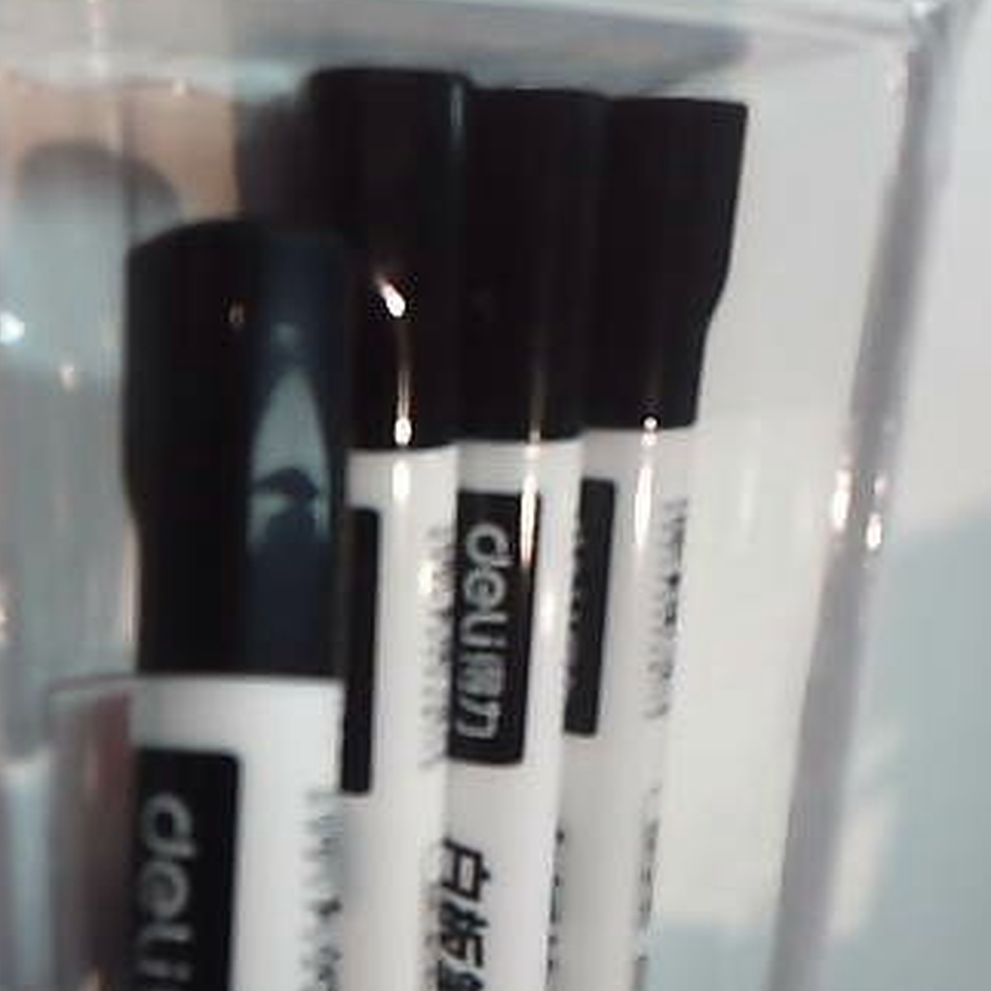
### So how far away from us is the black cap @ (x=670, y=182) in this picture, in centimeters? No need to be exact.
13 centimeters.

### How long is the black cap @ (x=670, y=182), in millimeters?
29 millimeters.

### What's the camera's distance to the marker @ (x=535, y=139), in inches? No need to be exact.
5 inches.

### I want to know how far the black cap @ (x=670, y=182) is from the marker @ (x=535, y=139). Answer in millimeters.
17 millimeters.

